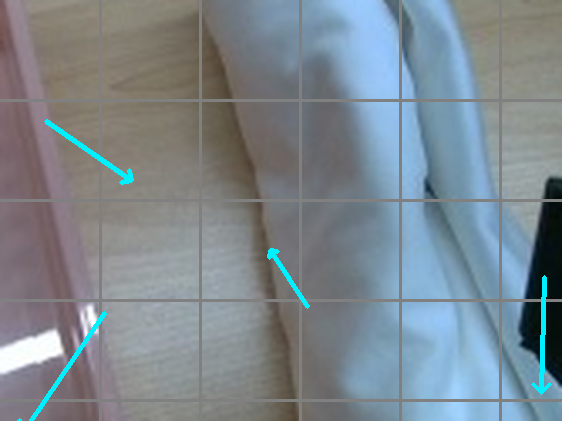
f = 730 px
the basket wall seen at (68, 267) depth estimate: 18.3 cm
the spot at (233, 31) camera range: 26.0 cm
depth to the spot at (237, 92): 27.4 cm
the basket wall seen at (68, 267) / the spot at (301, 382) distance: 9.0 cm
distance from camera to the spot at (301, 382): 23.7 cm
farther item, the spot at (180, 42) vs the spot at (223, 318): the spot at (180, 42)
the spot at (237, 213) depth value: 29.0 cm
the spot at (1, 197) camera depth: 27.0 cm
